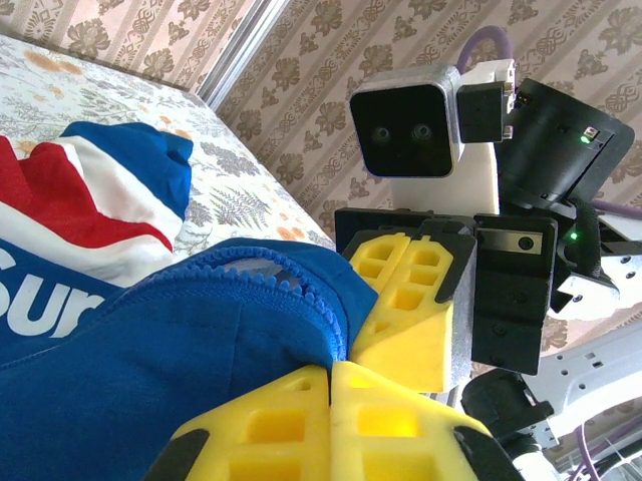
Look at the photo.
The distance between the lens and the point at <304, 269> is 4.5 inches.
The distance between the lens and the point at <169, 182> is 17.7 inches.
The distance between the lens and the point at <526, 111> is 8.6 inches.
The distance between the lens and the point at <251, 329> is 3.6 inches.
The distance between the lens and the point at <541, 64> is 24.5 inches.
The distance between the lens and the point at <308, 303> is 3.7 inches.
